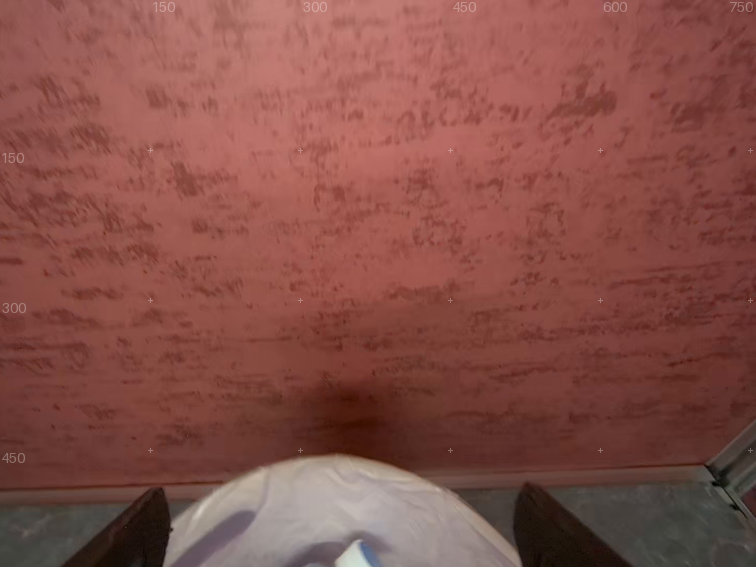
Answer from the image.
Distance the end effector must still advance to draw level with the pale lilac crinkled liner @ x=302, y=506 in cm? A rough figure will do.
~11 cm
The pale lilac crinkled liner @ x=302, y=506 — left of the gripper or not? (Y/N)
Y
